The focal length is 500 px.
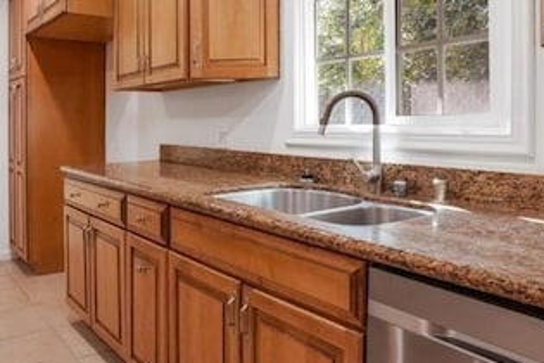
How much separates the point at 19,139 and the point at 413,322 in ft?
12.0

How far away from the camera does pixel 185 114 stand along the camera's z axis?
123 inches

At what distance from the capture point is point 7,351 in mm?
2629

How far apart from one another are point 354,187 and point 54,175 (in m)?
2.74

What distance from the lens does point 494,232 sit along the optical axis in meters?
1.24

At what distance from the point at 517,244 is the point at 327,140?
1.16 meters

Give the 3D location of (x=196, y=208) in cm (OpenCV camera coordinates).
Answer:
(-26, 9, 170)

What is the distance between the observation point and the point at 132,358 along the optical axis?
2227 millimetres

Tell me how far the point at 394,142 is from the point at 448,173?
0.26 metres

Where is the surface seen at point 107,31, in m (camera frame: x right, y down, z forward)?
(-1.19, -1.08, 3.52)

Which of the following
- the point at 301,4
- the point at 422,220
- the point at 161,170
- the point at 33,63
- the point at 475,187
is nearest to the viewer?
the point at 422,220

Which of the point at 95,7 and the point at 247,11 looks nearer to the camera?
the point at 247,11

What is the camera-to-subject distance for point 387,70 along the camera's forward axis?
202 centimetres

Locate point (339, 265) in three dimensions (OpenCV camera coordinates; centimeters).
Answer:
(16, 19, 121)

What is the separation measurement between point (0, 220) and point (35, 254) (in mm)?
723

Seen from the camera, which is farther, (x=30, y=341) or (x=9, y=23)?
(x=9, y=23)

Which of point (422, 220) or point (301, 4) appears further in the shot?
point (301, 4)

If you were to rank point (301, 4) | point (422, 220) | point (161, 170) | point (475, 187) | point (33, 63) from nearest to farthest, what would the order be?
1. point (422, 220)
2. point (475, 187)
3. point (301, 4)
4. point (161, 170)
5. point (33, 63)

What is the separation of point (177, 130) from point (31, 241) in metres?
1.60

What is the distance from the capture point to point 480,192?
1670 millimetres

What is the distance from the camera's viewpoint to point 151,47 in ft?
9.02

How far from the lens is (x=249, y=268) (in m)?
1.50

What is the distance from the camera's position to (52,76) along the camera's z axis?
3761 millimetres
